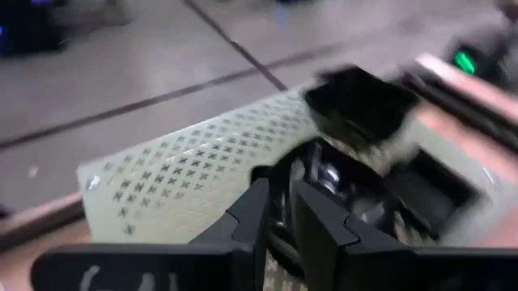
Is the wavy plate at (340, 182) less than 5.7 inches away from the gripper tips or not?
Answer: Yes
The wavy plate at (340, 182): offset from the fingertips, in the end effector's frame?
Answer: 1.8 inches right; 1.3 inches down; 2.9 inches forward
